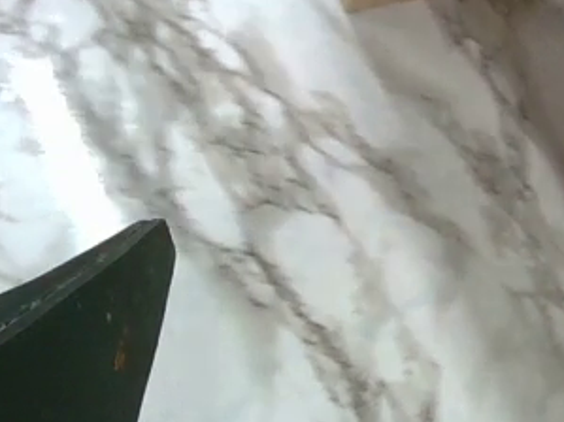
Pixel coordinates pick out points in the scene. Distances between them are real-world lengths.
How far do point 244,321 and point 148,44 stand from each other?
162 millimetres

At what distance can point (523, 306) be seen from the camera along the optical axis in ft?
1.40

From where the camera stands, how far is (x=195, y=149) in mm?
412

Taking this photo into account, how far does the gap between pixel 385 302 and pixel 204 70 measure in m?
0.17

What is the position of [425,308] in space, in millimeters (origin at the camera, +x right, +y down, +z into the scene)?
(80, 54, 415)

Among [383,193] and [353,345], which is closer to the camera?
[353,345]

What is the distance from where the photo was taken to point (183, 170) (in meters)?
0.41

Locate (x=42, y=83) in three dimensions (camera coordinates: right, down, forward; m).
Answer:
(-0.123, -0.067, 0.405)

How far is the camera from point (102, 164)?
40.0cm

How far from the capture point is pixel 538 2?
0.50m

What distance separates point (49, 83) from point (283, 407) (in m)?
0.21

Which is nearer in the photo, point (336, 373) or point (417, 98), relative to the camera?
point (336, 373)

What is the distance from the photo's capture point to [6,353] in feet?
0.32

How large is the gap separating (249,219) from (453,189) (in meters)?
0.12

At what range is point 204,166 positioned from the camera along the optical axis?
410mm

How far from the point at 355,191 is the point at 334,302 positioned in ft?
0.21

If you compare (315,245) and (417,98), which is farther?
(417,98)

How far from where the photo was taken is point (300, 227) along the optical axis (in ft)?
1.35

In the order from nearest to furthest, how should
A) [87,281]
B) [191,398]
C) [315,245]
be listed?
[87,281], [191,398], [315,245]

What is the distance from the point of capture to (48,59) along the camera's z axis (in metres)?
0.41

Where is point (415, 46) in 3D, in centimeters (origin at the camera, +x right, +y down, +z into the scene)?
(8.5, -10.5, 46.2)

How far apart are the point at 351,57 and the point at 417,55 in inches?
1.78

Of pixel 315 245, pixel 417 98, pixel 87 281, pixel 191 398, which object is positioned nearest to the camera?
pixel 87 281
